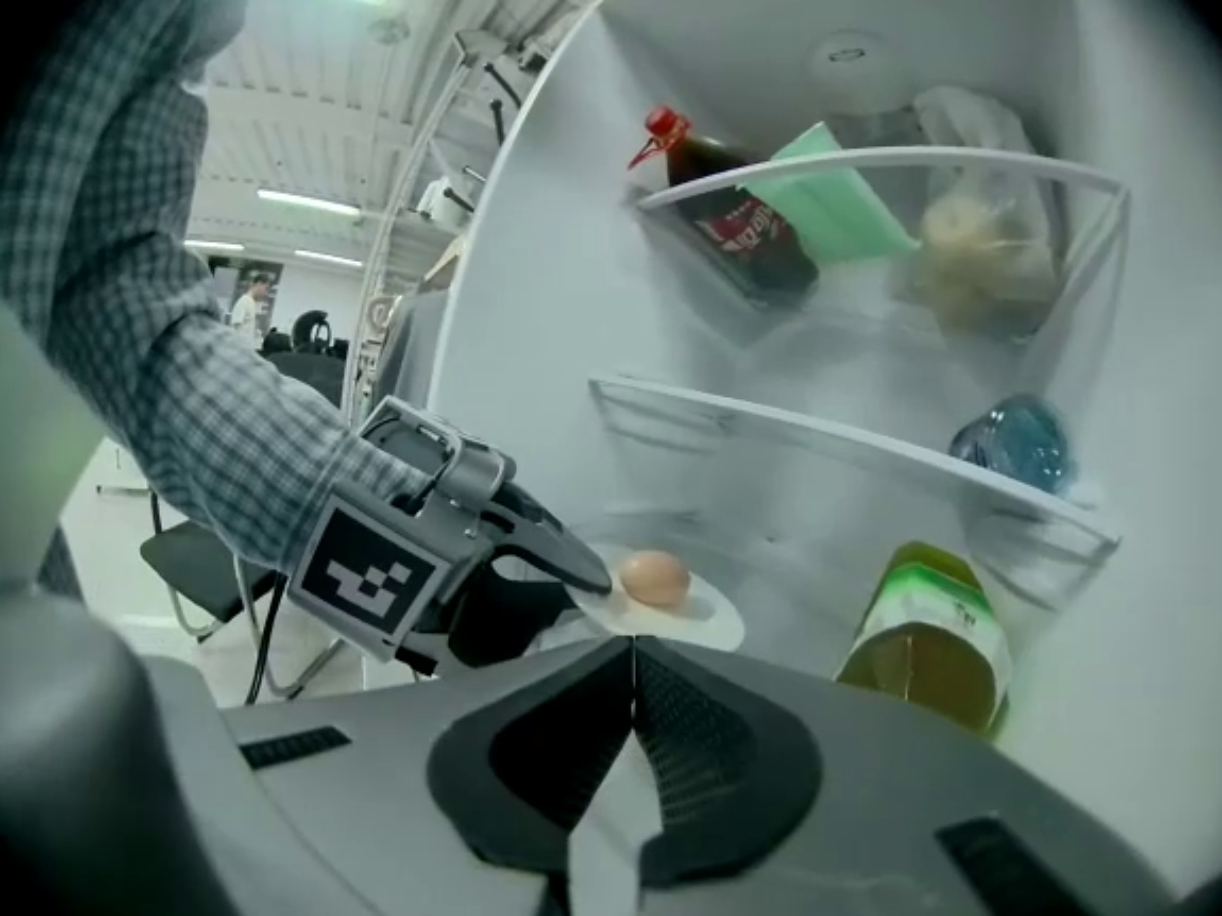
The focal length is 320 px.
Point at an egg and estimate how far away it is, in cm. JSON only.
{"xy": [653, 581], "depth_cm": 23.3}
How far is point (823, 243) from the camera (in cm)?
24.6
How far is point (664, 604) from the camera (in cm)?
23.8
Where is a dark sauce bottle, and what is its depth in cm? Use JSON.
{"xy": [730, 217], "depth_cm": 26.6}
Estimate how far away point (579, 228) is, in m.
0.253
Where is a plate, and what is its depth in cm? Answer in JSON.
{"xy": [702, 617], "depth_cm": 24.0}
